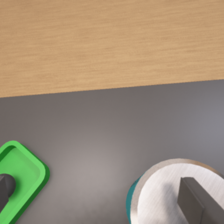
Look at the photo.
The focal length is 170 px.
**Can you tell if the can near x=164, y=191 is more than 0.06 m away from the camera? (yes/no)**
Yes

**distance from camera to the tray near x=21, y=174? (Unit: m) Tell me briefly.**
Maybe 0.220 m.

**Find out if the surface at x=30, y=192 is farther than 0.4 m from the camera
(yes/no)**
No

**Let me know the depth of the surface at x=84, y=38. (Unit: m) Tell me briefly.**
Looks like 1.681 m.

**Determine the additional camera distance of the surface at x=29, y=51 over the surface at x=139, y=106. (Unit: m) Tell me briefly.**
Around 1.372 m, I think.

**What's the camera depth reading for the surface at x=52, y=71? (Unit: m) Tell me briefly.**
Roughly 1.506 m.

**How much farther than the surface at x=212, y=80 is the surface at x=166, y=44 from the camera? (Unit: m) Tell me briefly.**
Looks like 1.300 m.

